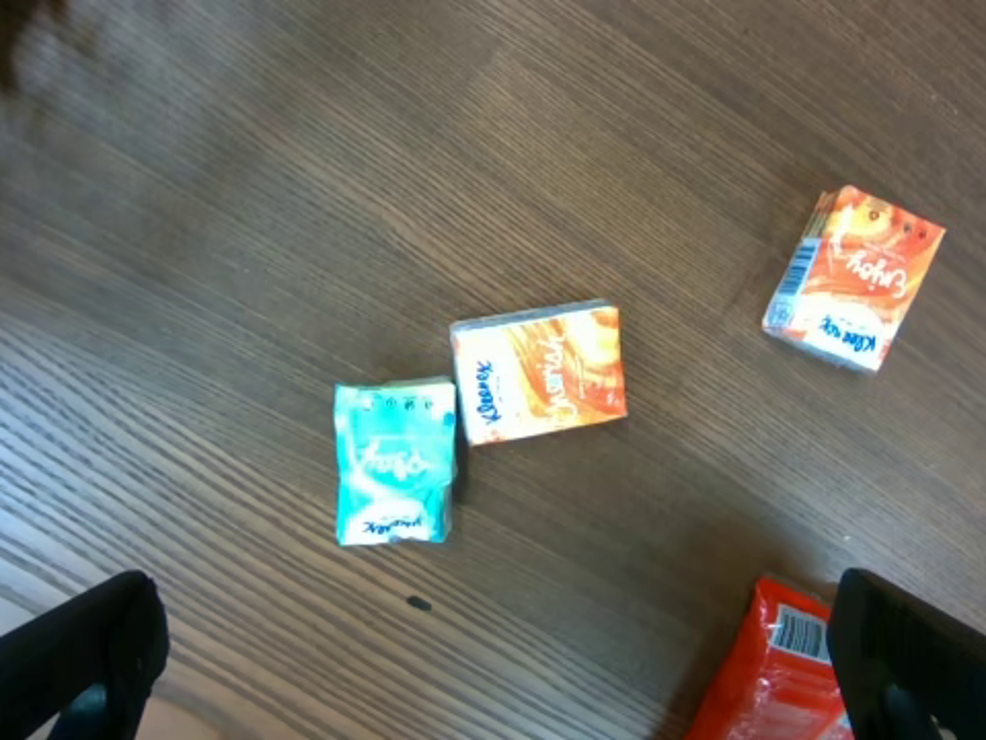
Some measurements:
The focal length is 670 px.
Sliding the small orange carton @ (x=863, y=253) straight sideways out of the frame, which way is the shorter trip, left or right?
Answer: Right.
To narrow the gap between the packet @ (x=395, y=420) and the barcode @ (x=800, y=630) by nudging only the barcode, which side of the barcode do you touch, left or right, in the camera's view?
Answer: Right.
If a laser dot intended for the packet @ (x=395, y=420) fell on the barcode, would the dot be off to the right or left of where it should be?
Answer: Right.
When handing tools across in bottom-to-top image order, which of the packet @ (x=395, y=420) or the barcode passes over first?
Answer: The barcode.
